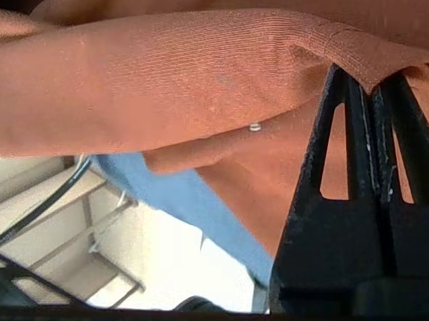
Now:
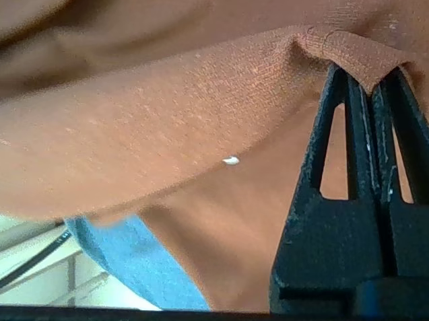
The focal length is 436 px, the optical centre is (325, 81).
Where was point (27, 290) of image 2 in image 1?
[47, 229]
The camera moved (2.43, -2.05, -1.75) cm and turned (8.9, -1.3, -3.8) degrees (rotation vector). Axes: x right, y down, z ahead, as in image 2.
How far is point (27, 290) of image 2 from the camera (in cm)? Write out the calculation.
Same point in image 1: (47, 229)
Lens distortion: small
Without the rotation = (47, 229) rotated by (-8.9, 1.3, 3.8) degrees = (32, 286)
Shift in x = 32 - 27 = 5 px, too small to triangulate
Estimated depth ≈ 117.5 cm
